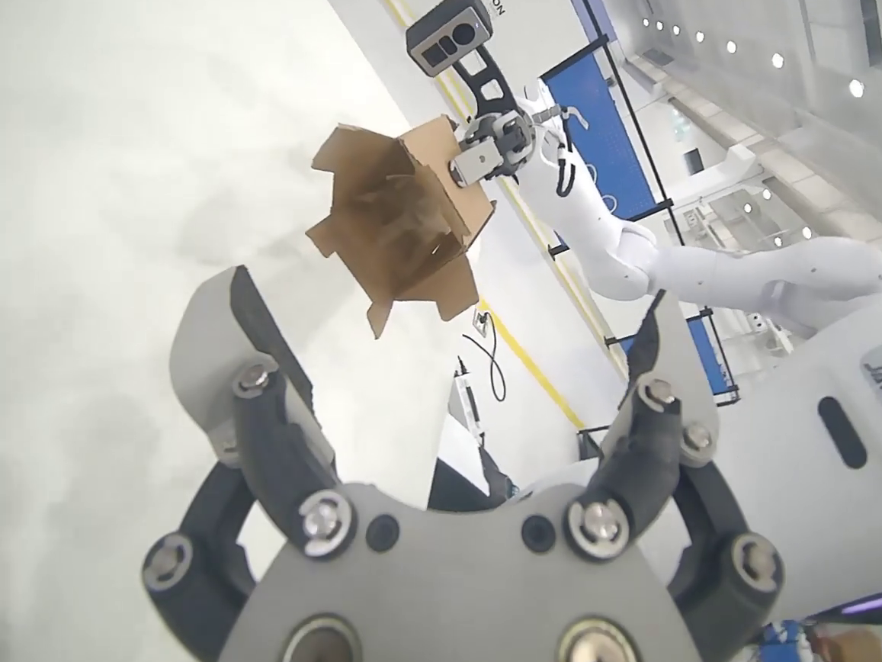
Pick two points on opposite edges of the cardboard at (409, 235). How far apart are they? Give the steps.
Actual size ≈ 12.7 cm
Edges: (351, 126), (453, 316)
Apparent size = √((453 - 351)² + (316 - 126)²) = 216 px
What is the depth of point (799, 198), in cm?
426.0
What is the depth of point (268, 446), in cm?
6.6
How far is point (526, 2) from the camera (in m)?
2.429
